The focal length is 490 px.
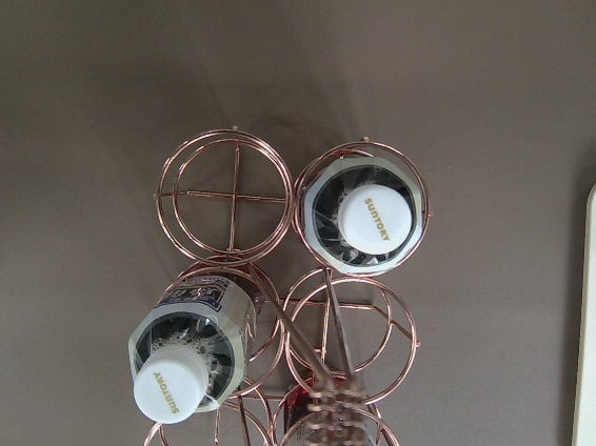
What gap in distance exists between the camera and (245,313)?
34.1 cm

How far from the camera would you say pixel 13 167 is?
1.348ft

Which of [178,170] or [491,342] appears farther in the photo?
[491,342]

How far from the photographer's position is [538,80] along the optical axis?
0.434m

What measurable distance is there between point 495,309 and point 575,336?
0.263 feet

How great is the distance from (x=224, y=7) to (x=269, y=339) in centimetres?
28.6

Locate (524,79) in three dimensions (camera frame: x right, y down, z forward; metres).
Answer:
(0.197, -0.125, 0.433)

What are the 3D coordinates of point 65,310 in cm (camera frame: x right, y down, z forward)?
(-20.3, 7.7, 42.1)

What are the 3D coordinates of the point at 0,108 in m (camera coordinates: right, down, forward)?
(-0.250, -0.096, 0.407)

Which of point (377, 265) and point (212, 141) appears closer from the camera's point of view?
point (377, 265)

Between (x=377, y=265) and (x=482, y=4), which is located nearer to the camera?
(x=377, y=265)

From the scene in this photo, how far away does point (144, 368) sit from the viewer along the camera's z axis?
0.792 ft

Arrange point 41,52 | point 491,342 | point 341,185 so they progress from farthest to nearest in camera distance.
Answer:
point 491,342 > point 41,52 > point 341,185

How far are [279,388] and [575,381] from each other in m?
0.273

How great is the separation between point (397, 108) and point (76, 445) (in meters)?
0.412

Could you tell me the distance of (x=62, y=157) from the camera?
0.413 m

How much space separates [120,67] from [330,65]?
0.579 feet

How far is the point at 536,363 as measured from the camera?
45.0 centimetres

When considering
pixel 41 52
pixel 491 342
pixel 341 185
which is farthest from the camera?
pixel 491 342

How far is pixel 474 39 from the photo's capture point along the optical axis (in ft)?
1.404

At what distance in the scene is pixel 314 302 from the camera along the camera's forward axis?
0.434m

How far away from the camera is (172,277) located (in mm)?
425

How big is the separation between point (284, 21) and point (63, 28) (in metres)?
0.184
